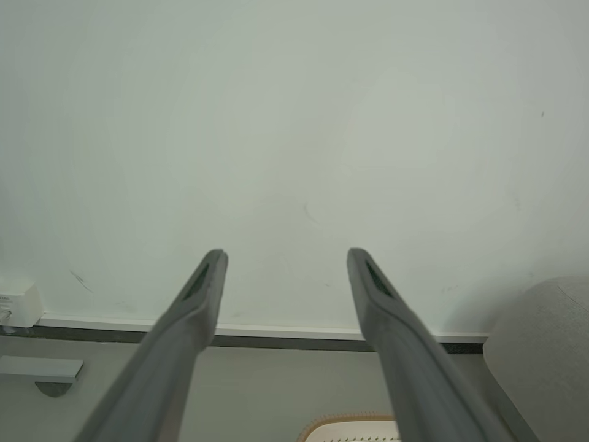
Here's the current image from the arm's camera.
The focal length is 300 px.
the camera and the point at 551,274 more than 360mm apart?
Yep
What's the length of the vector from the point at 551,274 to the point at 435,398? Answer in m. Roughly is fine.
0.90
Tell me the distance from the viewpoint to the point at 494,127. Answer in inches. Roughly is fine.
22
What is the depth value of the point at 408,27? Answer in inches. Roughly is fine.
19
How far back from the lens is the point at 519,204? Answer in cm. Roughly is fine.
64
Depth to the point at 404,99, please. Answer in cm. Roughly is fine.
53
